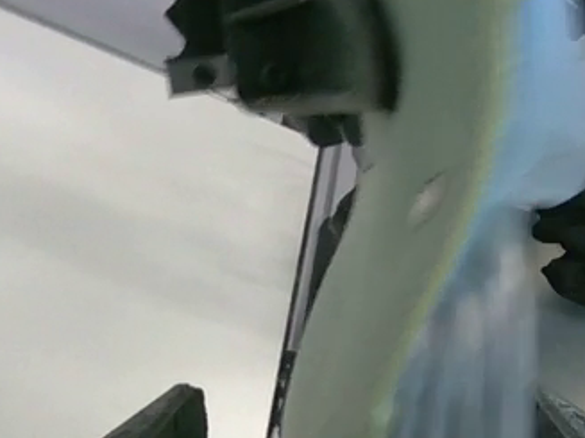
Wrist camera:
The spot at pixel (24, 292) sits 24.2 in from the camera.
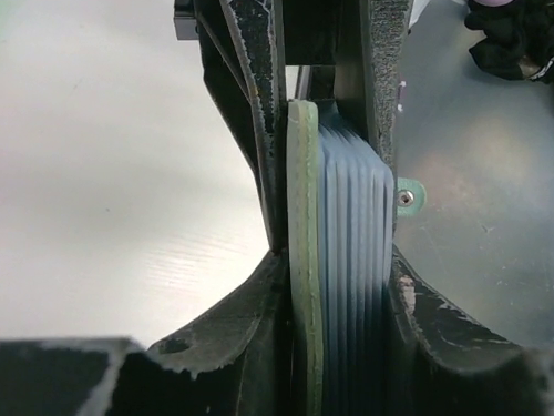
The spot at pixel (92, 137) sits 20.4 in from the camera.
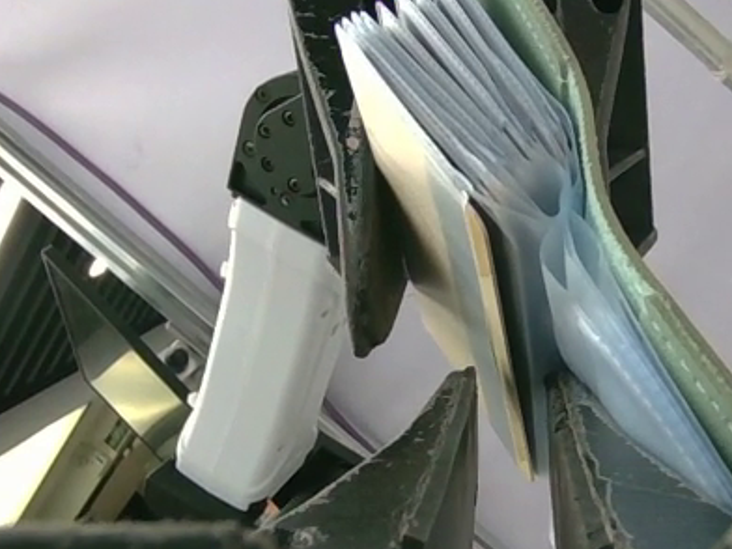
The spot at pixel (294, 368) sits 15.9 in from the camera.
